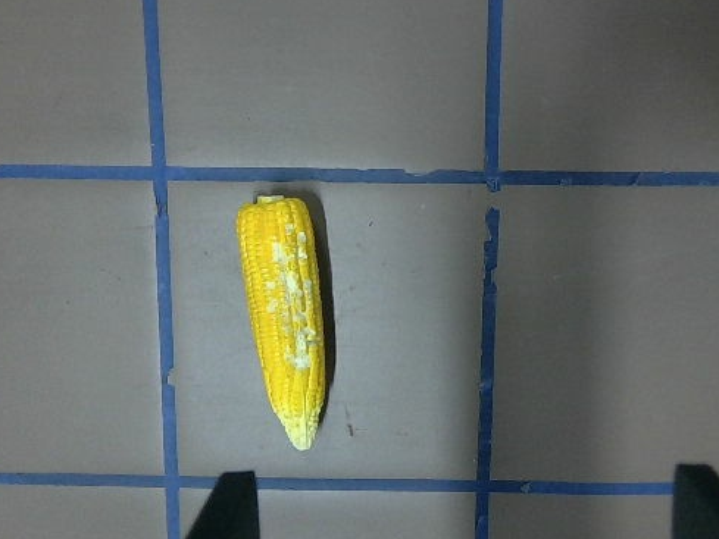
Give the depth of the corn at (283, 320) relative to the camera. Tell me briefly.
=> The corn at (283, 320) lies at roughly 480 mm from the camera.
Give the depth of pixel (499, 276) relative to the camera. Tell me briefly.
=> Pixel (499, 276) lies at roughly 494 mm from the camera.
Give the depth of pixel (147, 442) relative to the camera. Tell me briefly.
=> Pixel (147, 442) lies at roughly 543 mm from the camera.
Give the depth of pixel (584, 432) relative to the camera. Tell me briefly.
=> Pixel (584, 432) lies at roughly 513 mm from the camera.
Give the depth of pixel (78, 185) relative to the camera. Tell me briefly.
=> Pixel (78, 185) lies at roughly 505 mm from the camera.
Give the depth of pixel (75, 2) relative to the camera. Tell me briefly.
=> Pixel (75, 2) lies at roughly 478 mm from the camera.
